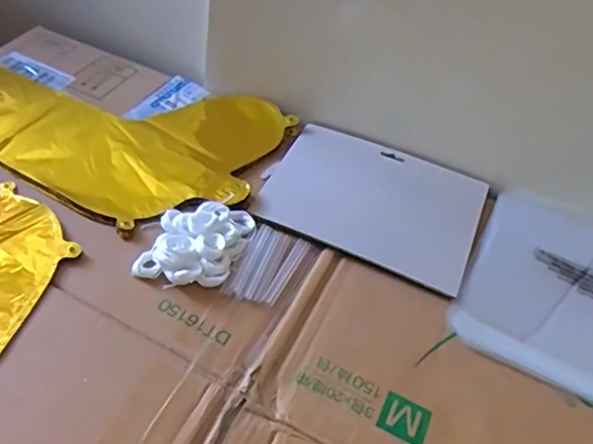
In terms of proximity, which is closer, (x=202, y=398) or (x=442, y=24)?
(x=202, y=398)

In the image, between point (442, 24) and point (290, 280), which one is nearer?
point (290, 280)

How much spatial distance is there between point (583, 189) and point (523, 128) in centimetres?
8.6

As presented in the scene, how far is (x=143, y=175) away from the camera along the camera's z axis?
564 mm

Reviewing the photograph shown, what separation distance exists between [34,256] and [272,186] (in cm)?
24.2

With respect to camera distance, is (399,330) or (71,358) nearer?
(71,358)

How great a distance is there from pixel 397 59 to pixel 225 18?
0.189m

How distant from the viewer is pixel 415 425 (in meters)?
0.441

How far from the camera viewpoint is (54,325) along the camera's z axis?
1.420 feet

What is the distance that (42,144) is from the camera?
576 mm

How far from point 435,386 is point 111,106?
436 mm

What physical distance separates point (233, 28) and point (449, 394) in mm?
419

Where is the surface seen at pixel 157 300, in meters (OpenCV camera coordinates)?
(-0.116, 0.065, 0.472)

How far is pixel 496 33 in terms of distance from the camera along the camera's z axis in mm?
671

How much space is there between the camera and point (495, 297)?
1.777 feet

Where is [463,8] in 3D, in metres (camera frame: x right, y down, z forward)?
(0.165, -0.220, 0.661)

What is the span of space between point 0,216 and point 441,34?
0.488 metres

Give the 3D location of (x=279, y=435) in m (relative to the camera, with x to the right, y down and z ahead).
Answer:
(-0.014, 0.151, 0.416)

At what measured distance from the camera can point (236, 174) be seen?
59.9cm

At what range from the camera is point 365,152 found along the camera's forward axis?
0.653 metres

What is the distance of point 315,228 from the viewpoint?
60.3cm

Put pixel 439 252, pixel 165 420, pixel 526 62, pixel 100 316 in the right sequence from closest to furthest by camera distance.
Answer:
pixel 165 420 → pixel 100 316 → pixel 439 252 → pixel 526 62

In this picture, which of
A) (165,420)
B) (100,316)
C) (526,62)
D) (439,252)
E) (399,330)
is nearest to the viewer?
(165,420)
